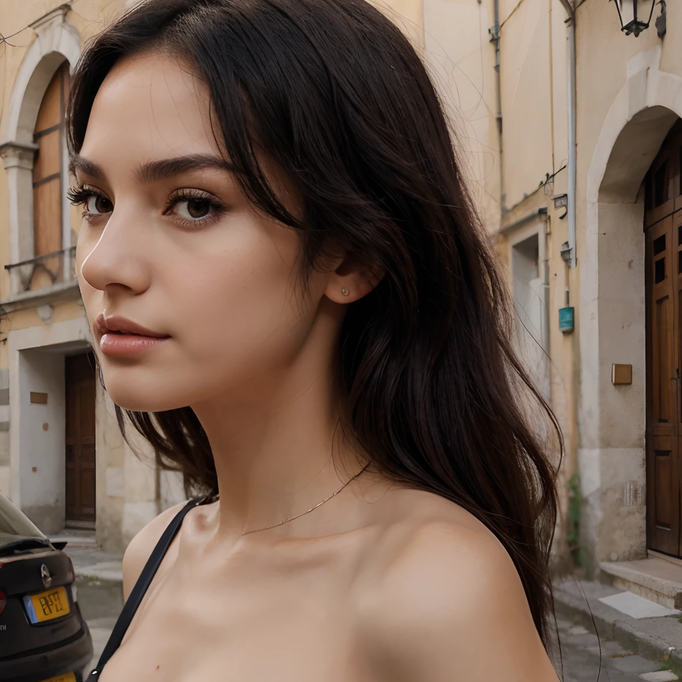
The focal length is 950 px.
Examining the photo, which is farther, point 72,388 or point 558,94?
point 72,388

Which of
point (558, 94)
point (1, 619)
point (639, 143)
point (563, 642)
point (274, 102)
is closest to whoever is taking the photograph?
point (274, 102)

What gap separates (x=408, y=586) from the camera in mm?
910

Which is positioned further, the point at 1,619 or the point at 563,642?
the point at 563,642

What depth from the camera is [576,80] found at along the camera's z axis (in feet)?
25.4

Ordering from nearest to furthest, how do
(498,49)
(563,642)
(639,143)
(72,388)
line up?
1. (563,642)
2. (639,143)
3. (498,49)
4. (72,388)

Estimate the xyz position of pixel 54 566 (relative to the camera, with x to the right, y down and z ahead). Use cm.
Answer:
(-114, 89, 376)

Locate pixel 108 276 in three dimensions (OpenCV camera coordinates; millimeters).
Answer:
(-262, -73, 1066)

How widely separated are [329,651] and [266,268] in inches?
16.7

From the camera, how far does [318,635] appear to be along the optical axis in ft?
3.40

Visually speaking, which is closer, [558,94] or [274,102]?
[274,102]

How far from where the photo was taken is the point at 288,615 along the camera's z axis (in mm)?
1100

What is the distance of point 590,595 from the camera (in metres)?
6.82

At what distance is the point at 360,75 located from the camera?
3.66 ft

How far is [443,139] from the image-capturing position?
120 centimetres

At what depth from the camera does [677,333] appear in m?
6.90

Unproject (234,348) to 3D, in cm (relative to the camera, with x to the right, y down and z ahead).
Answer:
(-12, 1, 109)

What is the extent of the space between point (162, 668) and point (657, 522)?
6.66 m

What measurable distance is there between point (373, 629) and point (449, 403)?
1.13ft

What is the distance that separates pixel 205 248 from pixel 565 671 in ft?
15.8

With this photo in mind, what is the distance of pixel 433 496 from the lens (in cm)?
110

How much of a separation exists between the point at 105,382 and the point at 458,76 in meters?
10.4

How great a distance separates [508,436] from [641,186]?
6.68 metres
